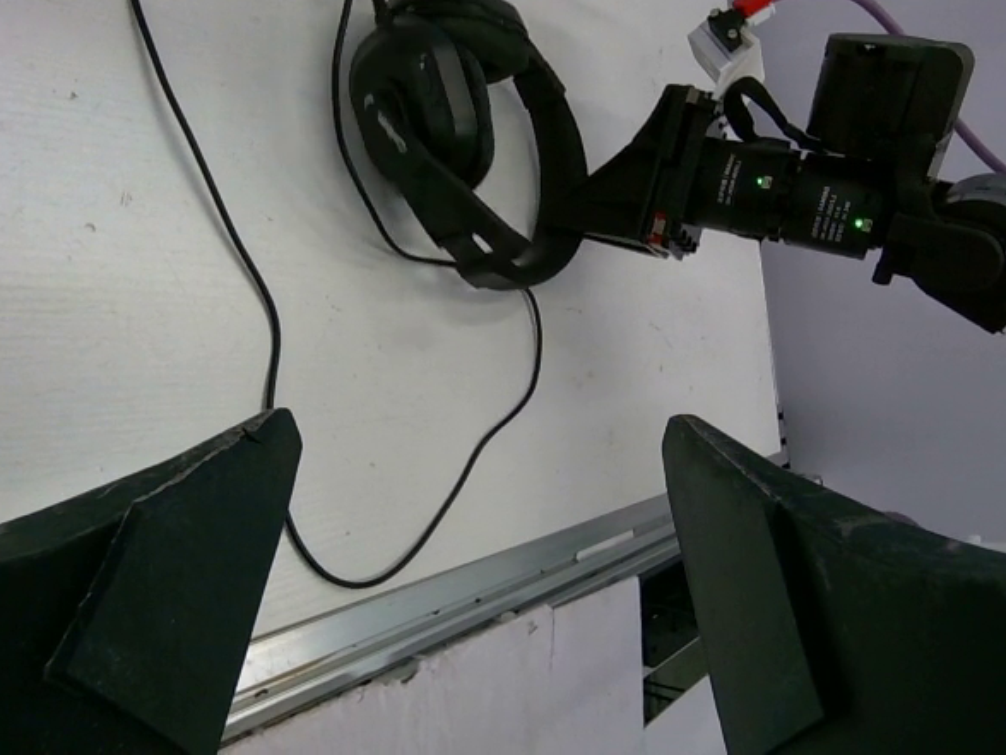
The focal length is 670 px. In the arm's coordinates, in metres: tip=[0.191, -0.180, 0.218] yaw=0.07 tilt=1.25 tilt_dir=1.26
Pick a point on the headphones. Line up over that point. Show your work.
Headphones: pixel (449, 40)
Spot straight below the gripper: (143, 452)
Offset right in the image ≈ 0.102 m
Offset up in the image ≈ 0.212 m
Image right, in the arm's axes = (cos(yaw), sin(yaw)) = (cos(0.07), sin(0.07)) = (0.998, 0.070)
Image up, in the arm's axes = (-sin(yaw), cos(yaw)) = (-0.070, 0.998)
Move = offset right · image right + offset up · image up = 0.102 · (0.998, 0.070) + 0.212 · (-0.070, 0.998) = (0.087, 0.219) m
Target = tip + move = (0.191, -0.180) + (0.087, 0.219) = (0.278, 0.039) m
Distance to move = √(0.087² + 0.219²) = 0.236 m
Lined up before moving (within 0.02 m)? 0.236 ≥ 0.02, so no
